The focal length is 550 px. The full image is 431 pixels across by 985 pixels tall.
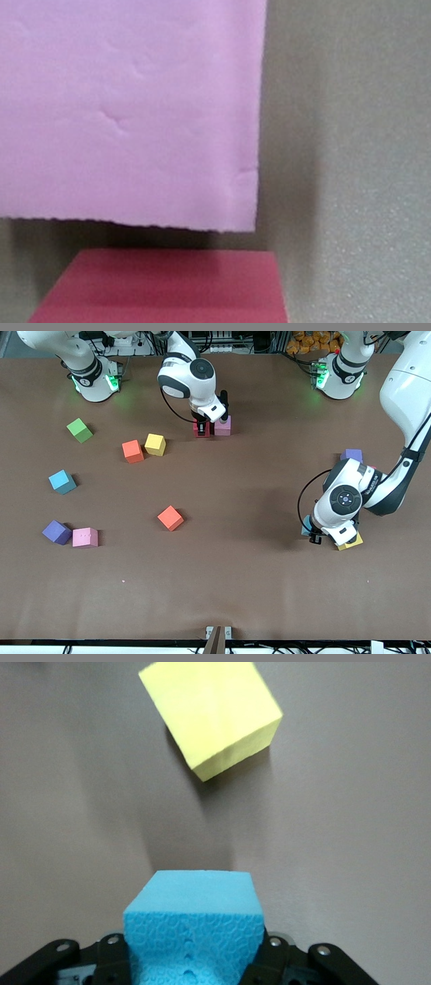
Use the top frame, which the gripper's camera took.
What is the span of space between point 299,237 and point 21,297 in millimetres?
94

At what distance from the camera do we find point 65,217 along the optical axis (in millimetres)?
111

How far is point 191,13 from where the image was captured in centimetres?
10.5

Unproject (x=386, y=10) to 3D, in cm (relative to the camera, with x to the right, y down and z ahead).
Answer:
(5.0, -4.4, 15.9)

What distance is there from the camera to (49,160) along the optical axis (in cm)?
10.9

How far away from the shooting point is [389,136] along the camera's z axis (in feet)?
0.541

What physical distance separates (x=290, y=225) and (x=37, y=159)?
0.088m

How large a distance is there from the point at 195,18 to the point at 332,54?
0.068 m

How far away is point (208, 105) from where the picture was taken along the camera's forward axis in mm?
108

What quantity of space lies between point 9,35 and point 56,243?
0.086 m

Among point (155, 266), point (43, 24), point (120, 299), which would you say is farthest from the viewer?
point (155, 266)

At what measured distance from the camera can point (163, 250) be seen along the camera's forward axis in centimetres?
16.8

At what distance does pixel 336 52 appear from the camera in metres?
0.162

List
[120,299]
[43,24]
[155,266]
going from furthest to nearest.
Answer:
[155,266] > [120,299] > [43,24]

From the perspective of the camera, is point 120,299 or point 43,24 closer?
point 43,24

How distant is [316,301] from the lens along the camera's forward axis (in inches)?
6.87

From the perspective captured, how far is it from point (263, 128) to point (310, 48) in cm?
2.7

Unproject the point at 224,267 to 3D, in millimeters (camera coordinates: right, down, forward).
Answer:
(2, 30, 156)

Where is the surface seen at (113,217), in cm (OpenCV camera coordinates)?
(-2.1, 1.1, 11.1)

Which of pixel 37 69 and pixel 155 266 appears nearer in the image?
pixel 37 69

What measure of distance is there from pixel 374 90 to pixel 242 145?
0.232ft

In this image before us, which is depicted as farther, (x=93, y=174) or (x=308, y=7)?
(x=308, y=7)

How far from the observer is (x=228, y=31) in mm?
106
